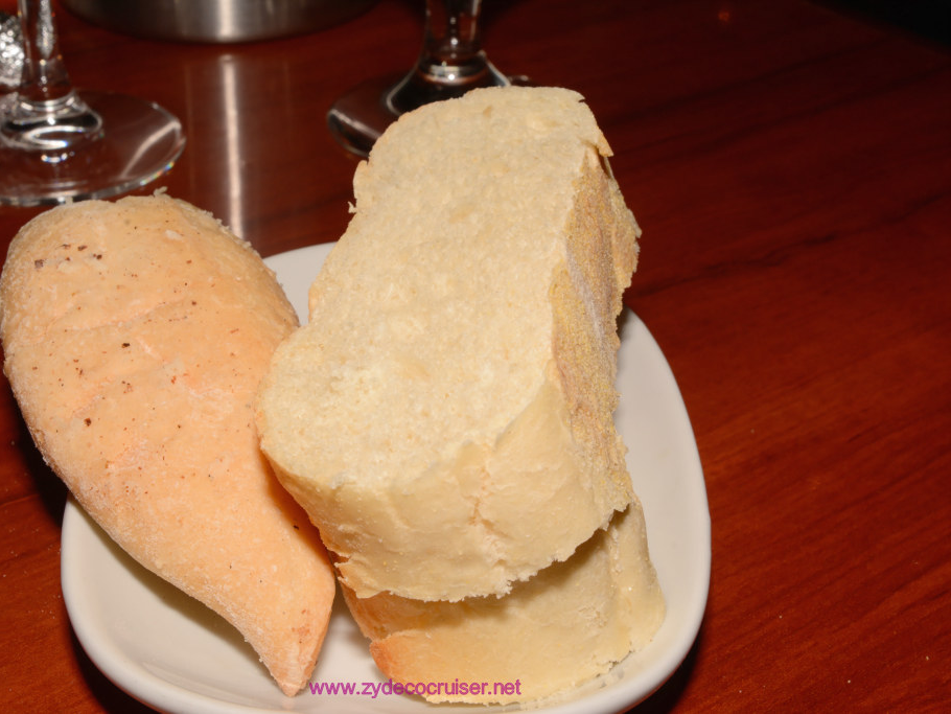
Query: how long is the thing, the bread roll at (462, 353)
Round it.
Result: Approximately 4 inches.
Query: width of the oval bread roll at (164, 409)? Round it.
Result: roughly 2 inches
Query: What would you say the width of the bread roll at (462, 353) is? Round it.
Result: 2 inches wide.
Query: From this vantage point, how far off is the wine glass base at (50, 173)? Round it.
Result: The depth is 18 inches.
